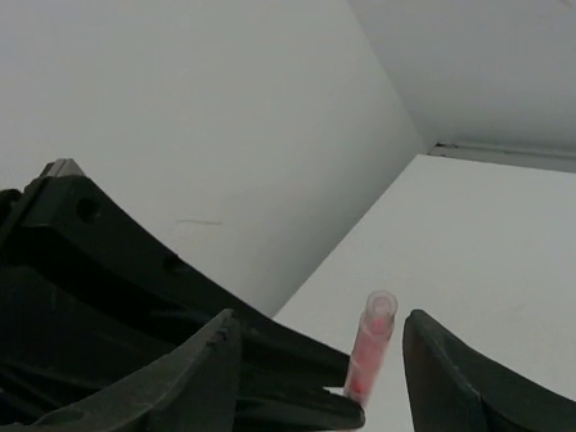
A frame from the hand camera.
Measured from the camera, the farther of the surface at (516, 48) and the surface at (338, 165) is the surface at (338, 165).
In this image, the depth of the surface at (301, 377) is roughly 17.7 cm.
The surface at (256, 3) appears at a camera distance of 80.0 cm.
